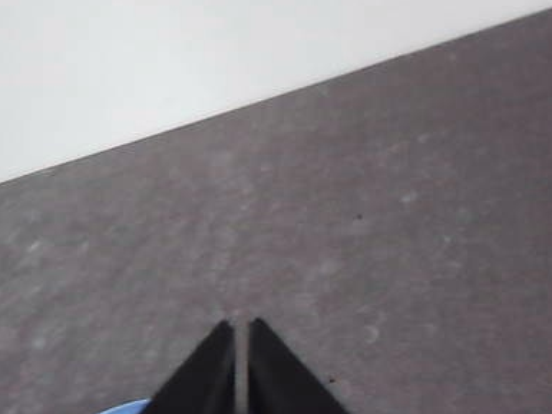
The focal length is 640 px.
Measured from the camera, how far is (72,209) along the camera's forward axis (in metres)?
0.74

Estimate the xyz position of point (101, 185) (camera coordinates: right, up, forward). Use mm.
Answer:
(-209, 26, 762)

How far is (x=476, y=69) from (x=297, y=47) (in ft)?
0.68

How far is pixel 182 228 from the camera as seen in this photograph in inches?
23.79

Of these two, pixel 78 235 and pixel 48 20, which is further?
pixel 48 20

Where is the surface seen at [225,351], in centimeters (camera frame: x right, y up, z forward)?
(-0.8, -2.4, 10.8)

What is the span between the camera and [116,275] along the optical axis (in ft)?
1.90

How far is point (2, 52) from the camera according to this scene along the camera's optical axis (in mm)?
795

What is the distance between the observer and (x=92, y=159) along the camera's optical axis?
0.84 m

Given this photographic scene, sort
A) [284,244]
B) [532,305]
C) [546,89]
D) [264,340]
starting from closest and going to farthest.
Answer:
[264,340] < [532,305] < [284,244] < [546,89]

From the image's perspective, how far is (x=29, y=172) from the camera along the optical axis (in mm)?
894

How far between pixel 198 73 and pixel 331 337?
1.486 ft

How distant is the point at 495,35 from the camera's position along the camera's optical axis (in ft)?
2.24

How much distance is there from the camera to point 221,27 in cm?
74.2

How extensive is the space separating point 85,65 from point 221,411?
760 millimetres

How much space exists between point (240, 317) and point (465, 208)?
7.08 inches

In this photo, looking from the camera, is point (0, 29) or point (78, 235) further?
point (0, 29)

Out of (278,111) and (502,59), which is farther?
(278,111)

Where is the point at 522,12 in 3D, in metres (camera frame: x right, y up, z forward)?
(0.258, 0.205, 0.693)

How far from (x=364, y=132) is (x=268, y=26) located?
0.655 feet

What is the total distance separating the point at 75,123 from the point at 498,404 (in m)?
0.66

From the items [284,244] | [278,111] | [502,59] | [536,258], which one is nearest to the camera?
[536,258]

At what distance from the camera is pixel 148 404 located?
9.0 centimetres
